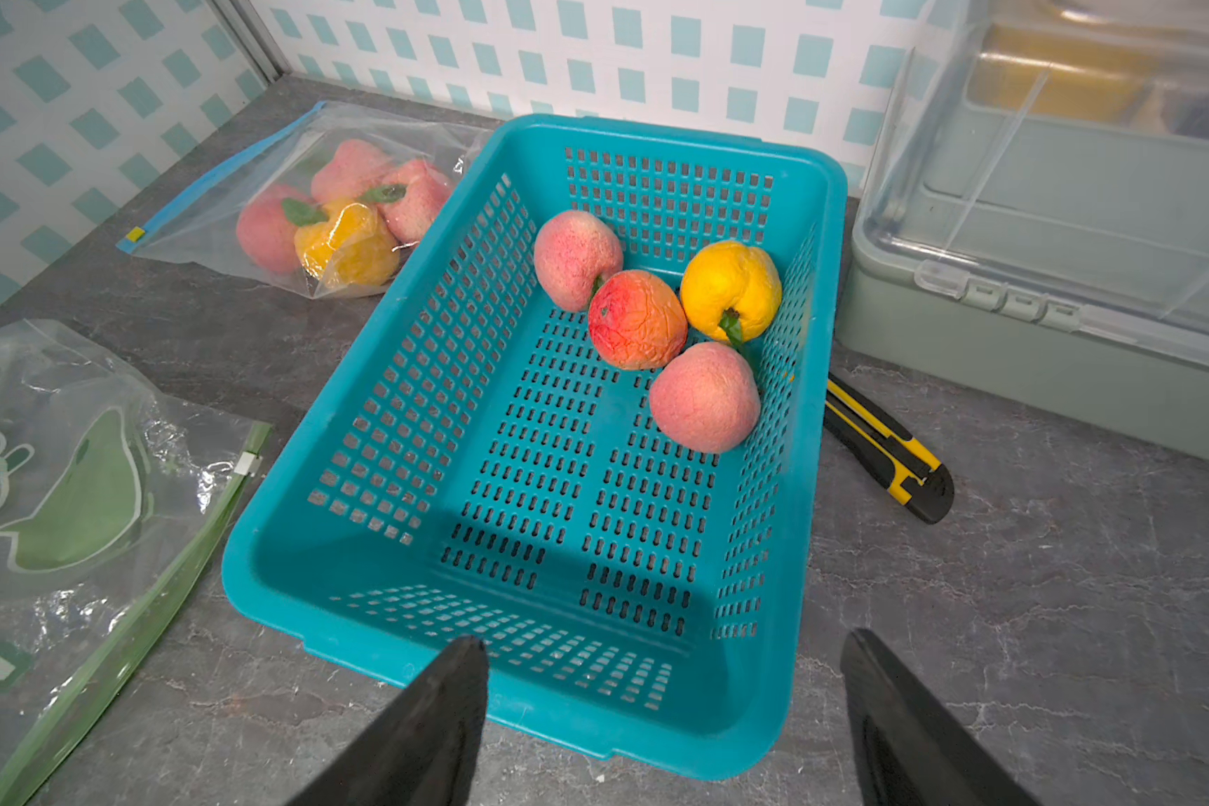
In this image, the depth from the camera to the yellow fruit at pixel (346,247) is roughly 14.4 inches.
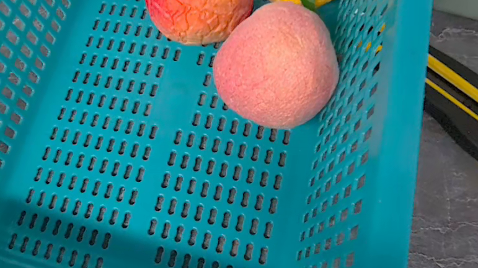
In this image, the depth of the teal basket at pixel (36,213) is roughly 11.1 inches.
